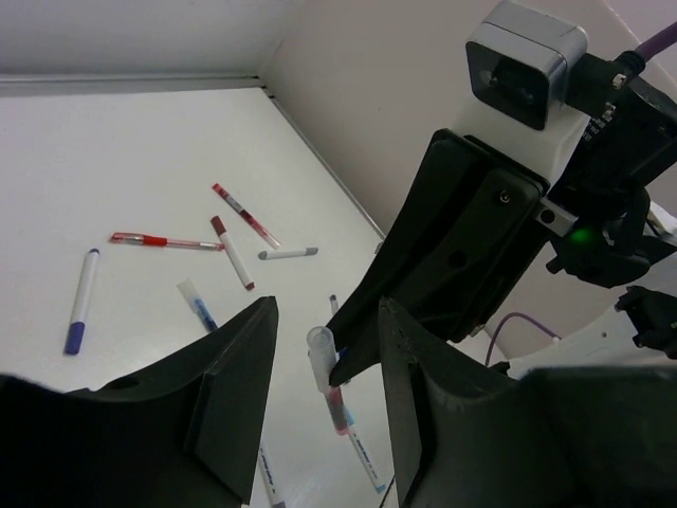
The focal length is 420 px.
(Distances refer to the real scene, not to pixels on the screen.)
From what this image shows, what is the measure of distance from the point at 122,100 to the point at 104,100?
0.029 m

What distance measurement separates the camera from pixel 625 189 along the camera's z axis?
0.244 metres

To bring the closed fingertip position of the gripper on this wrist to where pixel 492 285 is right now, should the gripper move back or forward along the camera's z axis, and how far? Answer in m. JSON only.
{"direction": "forward", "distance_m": 0.073}

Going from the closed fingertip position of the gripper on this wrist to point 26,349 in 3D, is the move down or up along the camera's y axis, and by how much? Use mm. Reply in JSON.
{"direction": "down", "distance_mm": 70}

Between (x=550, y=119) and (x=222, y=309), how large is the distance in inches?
18.12

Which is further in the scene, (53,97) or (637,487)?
(53,97)

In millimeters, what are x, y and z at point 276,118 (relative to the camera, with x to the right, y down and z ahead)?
(-141, -292, 887)

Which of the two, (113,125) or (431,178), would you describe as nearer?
(431,178)

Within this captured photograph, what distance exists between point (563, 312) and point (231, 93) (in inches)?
32.69

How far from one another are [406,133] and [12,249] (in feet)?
2.357

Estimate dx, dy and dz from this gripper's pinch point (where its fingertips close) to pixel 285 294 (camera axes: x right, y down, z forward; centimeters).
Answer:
(-8.1, 4.3, 48.3)

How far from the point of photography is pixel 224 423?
91 mm

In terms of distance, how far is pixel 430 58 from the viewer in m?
0.814

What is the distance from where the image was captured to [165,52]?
0.719 metres

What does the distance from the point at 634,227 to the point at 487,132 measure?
13.2 cm

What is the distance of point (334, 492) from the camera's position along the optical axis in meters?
0.510

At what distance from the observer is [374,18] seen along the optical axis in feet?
2.726

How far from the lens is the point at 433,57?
2.660 feet

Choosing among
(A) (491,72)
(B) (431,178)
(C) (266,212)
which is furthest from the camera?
(C) (266,212)

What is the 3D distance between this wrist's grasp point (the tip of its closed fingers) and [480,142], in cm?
12.1

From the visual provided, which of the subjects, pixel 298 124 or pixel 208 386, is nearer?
pixel 208 386

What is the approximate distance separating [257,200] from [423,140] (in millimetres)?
393

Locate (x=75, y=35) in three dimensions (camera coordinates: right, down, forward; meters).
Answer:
(-0.376, -0.308, 0.577)

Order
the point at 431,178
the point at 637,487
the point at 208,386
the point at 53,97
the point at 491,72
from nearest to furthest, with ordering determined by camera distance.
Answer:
the point at 637,487, the point at 208,386, the point at 491,72, the point at 431,178, the point at 53,97

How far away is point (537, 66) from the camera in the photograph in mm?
159

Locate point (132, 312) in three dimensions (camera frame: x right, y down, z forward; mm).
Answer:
(-237, 66, 465)

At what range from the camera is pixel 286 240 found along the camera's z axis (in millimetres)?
698
